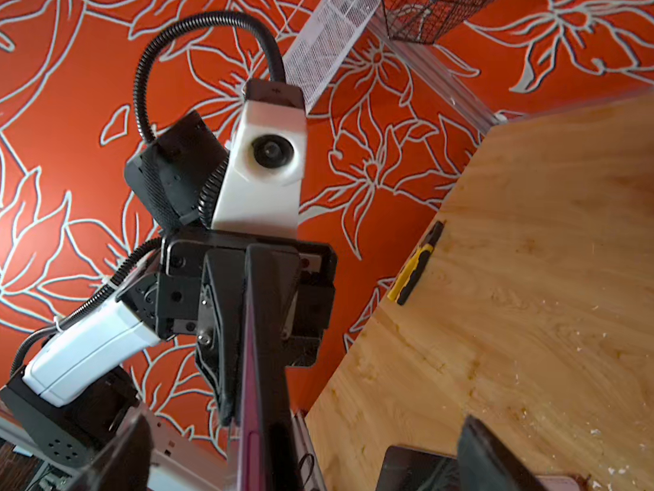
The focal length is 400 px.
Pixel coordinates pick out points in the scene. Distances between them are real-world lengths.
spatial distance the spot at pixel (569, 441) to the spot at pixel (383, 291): 0.525 m
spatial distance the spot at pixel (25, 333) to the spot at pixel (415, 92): 0.912 m
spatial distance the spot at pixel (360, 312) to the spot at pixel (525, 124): 0.487 m
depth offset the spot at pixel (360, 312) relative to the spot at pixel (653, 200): 0.439 m
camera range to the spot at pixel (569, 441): 0.405 m
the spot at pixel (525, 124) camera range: 0.765 m
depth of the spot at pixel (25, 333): 0.736 m
